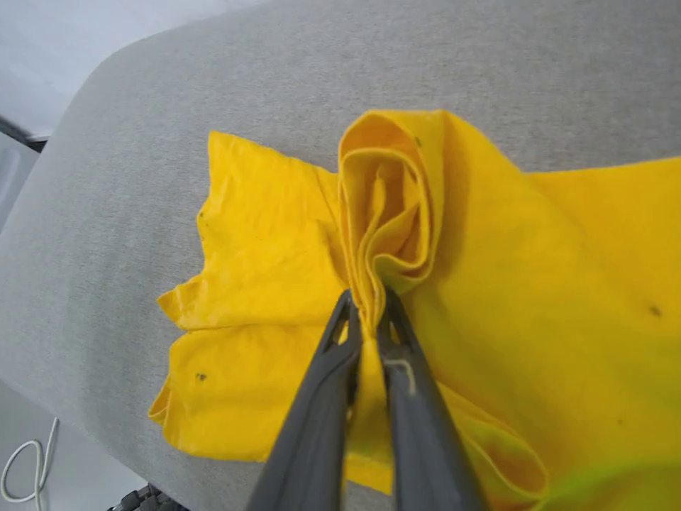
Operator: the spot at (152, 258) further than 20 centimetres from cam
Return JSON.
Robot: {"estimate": true}
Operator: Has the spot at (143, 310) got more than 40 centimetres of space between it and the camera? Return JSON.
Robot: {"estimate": false}
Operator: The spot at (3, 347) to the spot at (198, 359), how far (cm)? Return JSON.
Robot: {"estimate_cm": 29.6}
